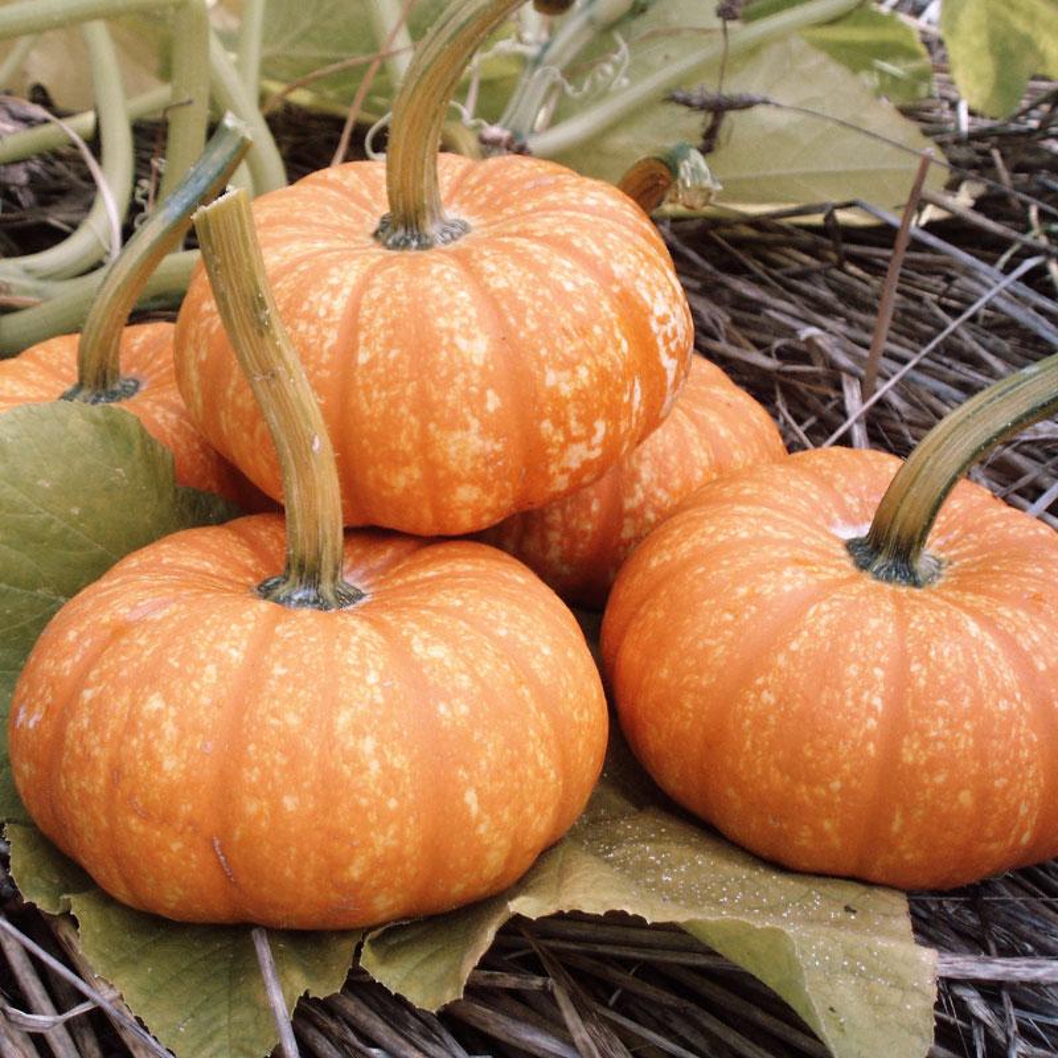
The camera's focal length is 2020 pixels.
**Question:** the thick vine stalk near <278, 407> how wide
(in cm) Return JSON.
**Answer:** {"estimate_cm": 0.9}

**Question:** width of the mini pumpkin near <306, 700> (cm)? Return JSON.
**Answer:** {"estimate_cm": 8.9}

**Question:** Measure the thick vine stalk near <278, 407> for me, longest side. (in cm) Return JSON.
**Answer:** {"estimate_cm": 6.9}

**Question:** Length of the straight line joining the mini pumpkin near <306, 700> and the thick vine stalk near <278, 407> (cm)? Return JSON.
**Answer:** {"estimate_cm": 4.9}

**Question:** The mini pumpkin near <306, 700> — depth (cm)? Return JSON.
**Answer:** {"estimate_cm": 31.4}

